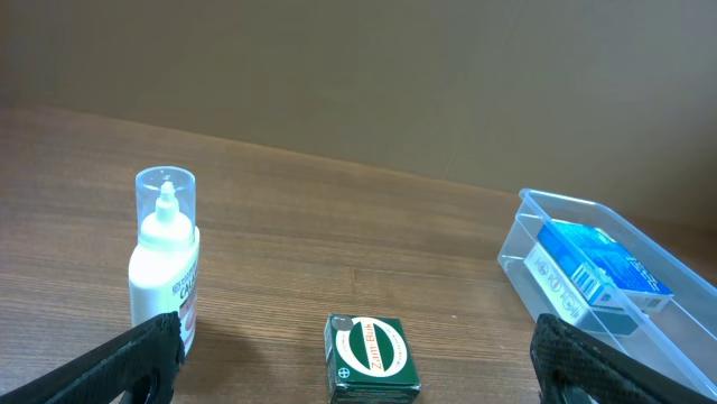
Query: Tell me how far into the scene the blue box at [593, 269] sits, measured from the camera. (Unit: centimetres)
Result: Roughly 34.7cm
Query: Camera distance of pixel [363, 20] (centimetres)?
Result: Roughly 51.6cm
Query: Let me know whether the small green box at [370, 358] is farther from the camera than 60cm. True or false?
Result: False
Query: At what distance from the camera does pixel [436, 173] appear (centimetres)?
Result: Roughly 65.4cm
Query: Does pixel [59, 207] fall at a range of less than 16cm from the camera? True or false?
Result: False
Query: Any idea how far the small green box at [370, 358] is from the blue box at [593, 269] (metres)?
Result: Roughly 0.238m
